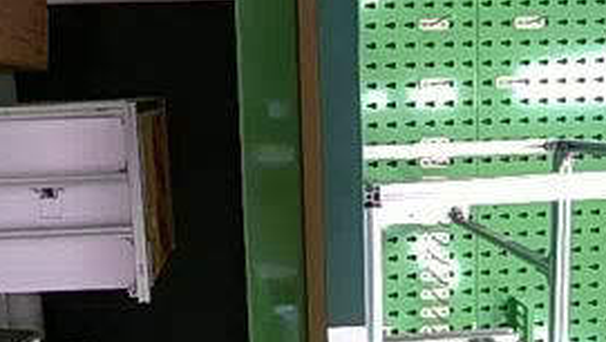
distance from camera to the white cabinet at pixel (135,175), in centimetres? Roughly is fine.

The white cabinet at pixel (135,175) sits about 83 centimetres away.

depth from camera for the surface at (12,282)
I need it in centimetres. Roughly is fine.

About 84 centimetres from the camera.

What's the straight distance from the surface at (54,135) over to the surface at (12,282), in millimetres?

~284 millimetres

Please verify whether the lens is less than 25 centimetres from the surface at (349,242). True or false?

False

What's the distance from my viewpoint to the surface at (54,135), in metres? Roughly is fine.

About 0.81 metres from the camera.

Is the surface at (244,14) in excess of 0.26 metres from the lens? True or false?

True

